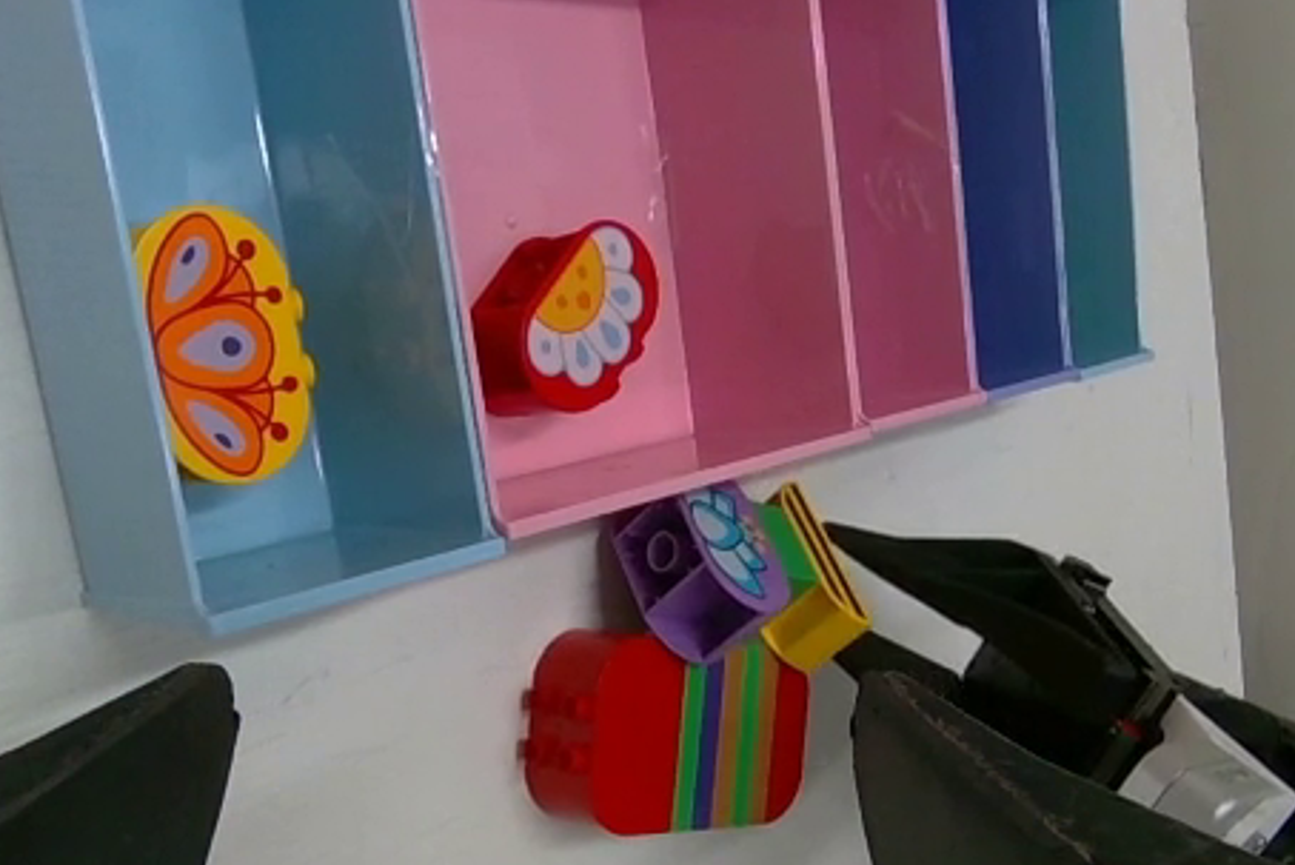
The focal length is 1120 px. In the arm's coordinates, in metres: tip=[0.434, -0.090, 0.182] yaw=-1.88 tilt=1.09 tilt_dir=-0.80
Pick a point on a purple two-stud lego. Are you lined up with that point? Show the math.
Purple two-stud lego: at (697, 558)
Where the gripper would land, going straight down: (100, 644)
Gap right in the image ~ 0.171 m
Gap up in the image ~ 0.024 m
Image right, in the arm's axes = (cos(yaw), sin(yaw)) = (cos(-1.88), sin(-1.88)) = (-0.304, -0.953)
Image up, in the arm's axes = (-sin(yaw), cos(yaw)) = (0.953, -0.304)
Move = gap right * image right + gap up * image up = 0.171 * (-0.304, -0.953) + 0.024 * (0.953, -0.304) = (-0.029, -0.170) m
New position = tip + move = (0.434, -0.090) + (-0.029, -0.170) = (0.405, -0.260) m
Distance to move = sqrt((-0.029)**2 + (-0.170)**2) = 0.172 m
Lined up (within 0.02 m)? 0.172 >= 0.02, so no
